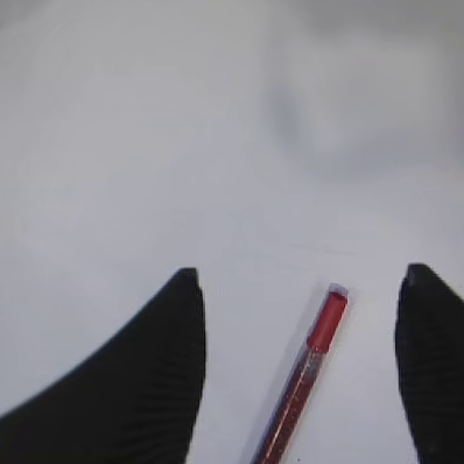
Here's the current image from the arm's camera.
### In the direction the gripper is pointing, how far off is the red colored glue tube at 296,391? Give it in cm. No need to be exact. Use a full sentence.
The axial distance from the jaws to the red colored glue tube at 296,391 is 15 cm.

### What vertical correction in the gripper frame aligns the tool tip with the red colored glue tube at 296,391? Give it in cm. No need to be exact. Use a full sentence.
The up/down move of the end effector in its own frame that lines it up with the red colored glue tube at 296,391 is 19 cm down.

